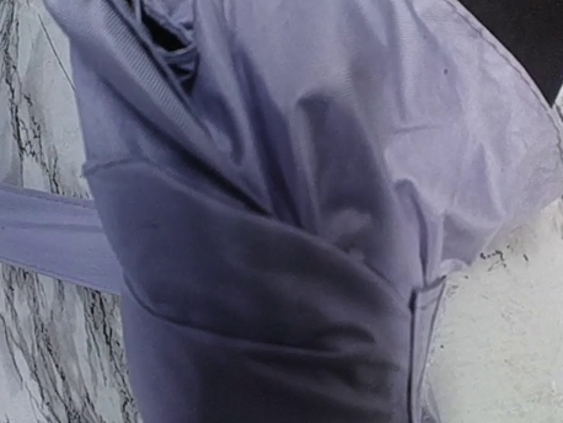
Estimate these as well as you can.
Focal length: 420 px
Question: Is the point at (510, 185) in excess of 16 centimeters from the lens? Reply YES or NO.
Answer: NO

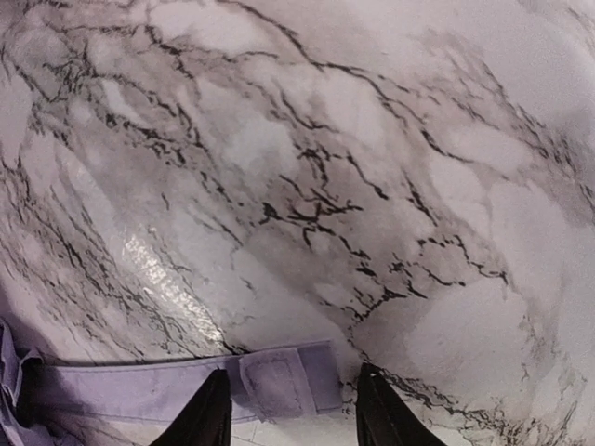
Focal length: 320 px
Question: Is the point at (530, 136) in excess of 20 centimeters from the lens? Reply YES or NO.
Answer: NO

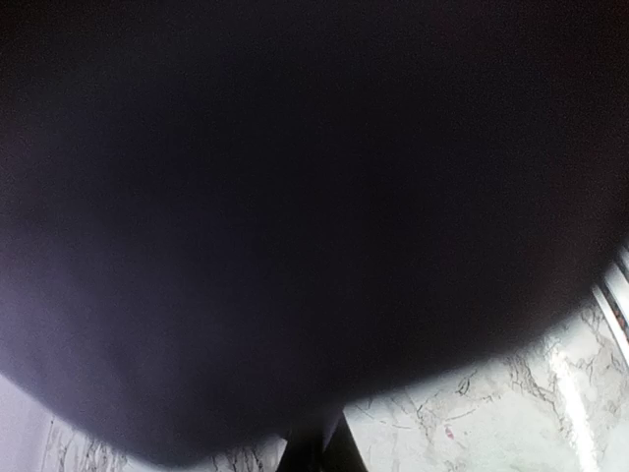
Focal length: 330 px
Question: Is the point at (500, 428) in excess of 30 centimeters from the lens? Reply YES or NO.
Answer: NO

